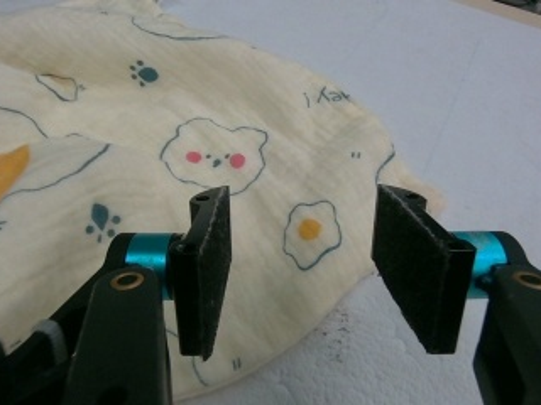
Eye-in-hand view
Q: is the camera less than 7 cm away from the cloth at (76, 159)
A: no
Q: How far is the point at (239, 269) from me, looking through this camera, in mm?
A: ~139 mm
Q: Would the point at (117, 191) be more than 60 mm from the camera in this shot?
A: yes
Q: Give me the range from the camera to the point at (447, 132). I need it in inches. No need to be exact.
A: ~8 in
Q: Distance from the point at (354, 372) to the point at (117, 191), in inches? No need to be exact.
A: ~4 in
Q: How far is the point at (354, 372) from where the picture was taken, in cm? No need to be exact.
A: ~13 cm
